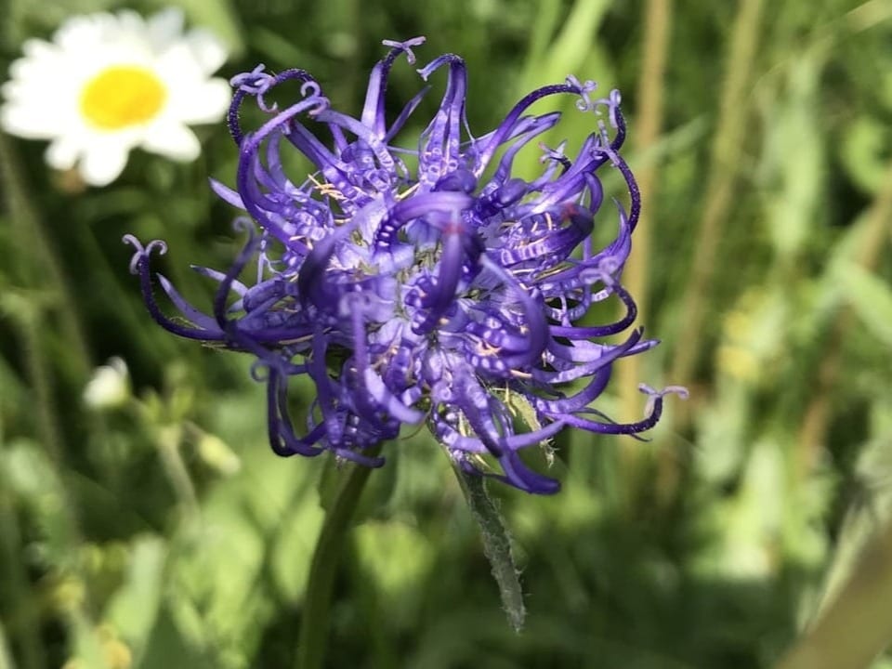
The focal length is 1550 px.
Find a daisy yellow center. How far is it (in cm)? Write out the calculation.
Position in the image: (122, 97)
Opposite edges: (81, 107), (164, 87)
Apparent span = √((164 - 81)² + (107 - 87)²) = 85 px
Actual span ≈ 1.4 cm
Depth = focal length × actual span / apparent span = 1550 × 1.4 / 85 = 25.5 cm
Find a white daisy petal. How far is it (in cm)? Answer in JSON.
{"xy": [203, 102], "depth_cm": 23.9}
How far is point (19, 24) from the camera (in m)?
0.267
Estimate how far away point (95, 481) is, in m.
0.259
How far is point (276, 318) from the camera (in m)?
0.160
